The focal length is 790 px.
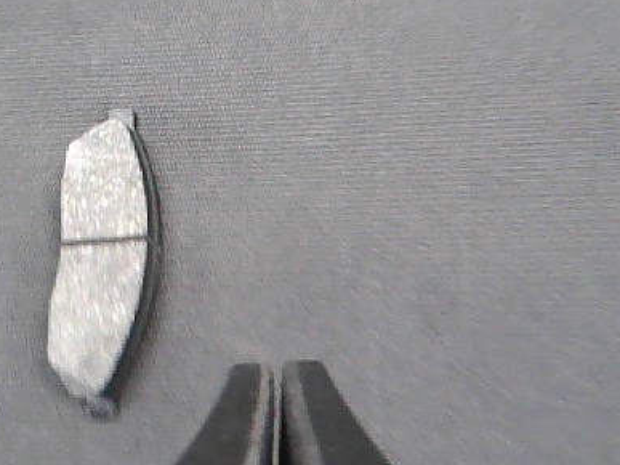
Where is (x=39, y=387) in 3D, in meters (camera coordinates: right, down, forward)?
(-0.096, 0.055, 0.281)

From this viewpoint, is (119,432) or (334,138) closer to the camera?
(119,432)

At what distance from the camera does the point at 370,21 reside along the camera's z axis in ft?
1.024

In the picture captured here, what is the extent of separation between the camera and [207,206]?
29.5 cm

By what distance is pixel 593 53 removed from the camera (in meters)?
0.299

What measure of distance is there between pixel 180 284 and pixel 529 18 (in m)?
0.165

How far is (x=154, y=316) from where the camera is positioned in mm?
284

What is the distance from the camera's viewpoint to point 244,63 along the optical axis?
312 millimetres

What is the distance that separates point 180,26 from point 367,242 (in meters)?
0.119

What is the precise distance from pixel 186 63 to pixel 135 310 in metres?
0.104

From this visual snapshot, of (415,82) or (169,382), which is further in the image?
(415,82)

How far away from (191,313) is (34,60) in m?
0.128

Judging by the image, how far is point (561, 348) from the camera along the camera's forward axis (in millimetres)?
269

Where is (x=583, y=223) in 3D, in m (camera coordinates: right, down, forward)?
(0.094, -0.003, 0.280)

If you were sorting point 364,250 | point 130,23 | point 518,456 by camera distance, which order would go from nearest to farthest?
point 518,456
point 364,250
point 130,23

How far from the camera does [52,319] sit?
0.899 feet

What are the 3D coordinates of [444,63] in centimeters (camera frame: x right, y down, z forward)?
(5.1, -6.4, 30.4)

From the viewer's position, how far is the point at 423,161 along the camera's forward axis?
11.53 inches

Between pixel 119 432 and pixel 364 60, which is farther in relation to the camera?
pixel 364 60

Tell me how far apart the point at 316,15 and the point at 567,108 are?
0.102 metres

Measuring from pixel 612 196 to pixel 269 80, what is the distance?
13.1 cm

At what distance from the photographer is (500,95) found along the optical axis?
298 mm

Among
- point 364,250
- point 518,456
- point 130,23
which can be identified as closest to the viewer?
point 518,456
